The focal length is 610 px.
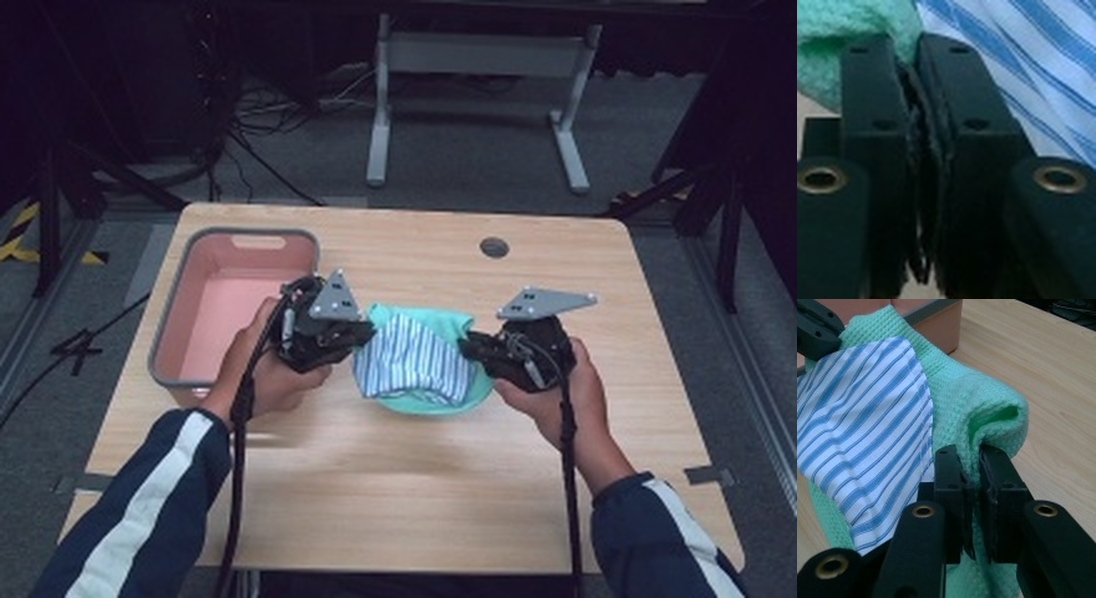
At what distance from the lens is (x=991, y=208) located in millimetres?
83

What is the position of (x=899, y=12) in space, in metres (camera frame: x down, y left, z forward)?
(-0.024, 0.008, 0.104)

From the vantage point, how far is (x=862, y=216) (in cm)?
6.8

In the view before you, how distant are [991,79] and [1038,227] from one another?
0.108ft

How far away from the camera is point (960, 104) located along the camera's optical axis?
0.283 ft

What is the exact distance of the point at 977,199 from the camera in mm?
83

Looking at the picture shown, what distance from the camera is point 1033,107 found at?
0.381 feet

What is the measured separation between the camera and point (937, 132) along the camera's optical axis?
8.9 cm

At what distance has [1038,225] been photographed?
0.07 meters

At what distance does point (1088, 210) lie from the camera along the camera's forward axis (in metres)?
0.07

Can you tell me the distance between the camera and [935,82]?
0.308 feet

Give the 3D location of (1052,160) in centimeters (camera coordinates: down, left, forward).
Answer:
(0.1, -1.3, 7.8)

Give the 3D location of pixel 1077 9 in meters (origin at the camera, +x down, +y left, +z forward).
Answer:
(-0.028, -0.026, 0.125)
